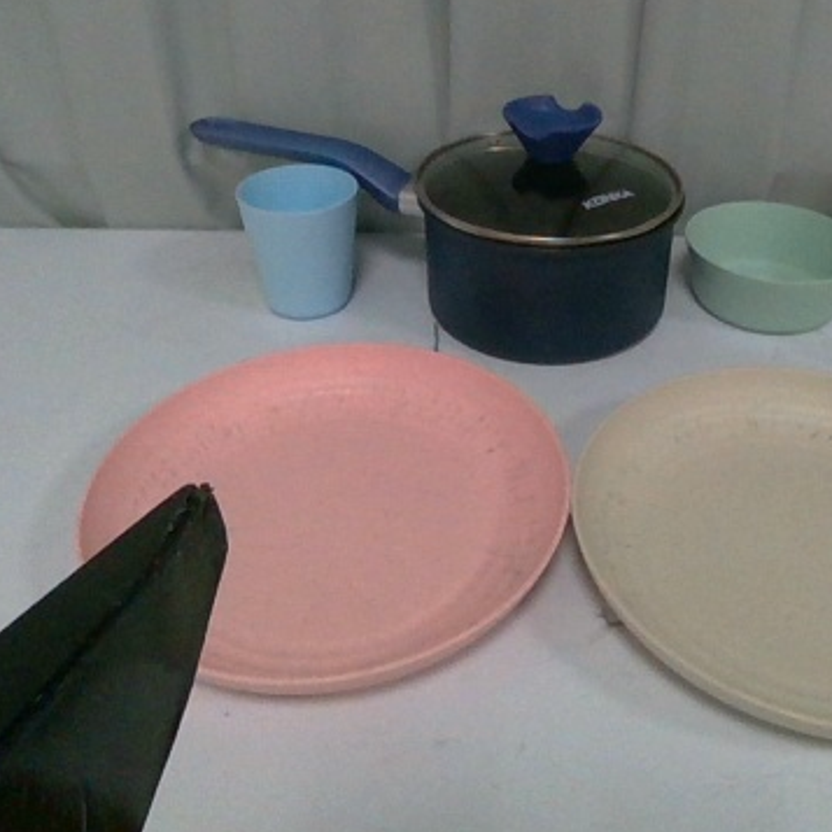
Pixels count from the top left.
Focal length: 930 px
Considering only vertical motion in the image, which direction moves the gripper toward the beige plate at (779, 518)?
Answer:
Down
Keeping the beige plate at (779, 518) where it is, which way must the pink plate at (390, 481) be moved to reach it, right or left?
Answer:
Right
